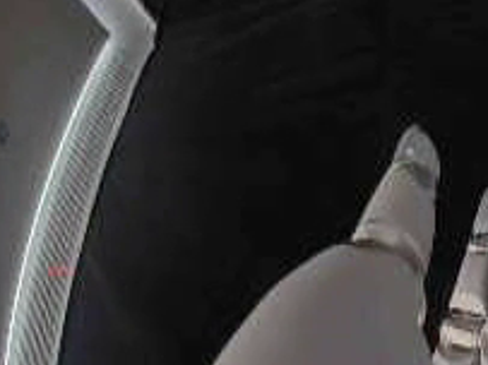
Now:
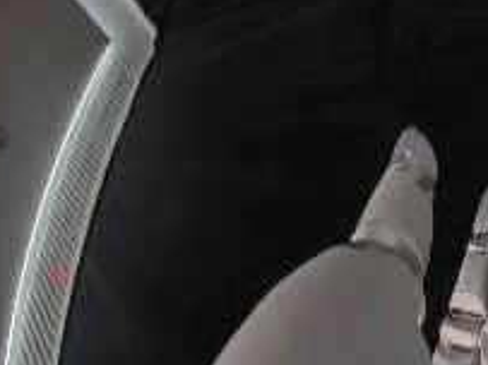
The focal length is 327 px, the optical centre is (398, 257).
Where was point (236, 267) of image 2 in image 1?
[236, 264]
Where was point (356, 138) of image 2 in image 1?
[356, 134]
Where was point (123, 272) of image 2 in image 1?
[123, 268]
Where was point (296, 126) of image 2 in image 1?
[296, 122]
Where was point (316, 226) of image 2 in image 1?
[316, 224]
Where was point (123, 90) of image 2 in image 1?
[123, 84]
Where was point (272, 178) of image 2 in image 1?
[272, 175]
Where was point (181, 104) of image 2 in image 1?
[181, 99]
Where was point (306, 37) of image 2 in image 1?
[306, 32]
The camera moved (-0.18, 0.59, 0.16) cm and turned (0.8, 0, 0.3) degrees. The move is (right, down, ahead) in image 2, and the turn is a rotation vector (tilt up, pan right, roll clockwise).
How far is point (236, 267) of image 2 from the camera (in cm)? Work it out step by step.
Same point in image 1: (236, 264)
Lens distortion: too large to triangulate
Depth by eye ≈ 76.9 cm
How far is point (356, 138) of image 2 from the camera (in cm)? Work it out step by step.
Same point in image 1: (356, 134)
Lens distortion: too large to triangulate
Depth by eye ≈ 81.8 cm
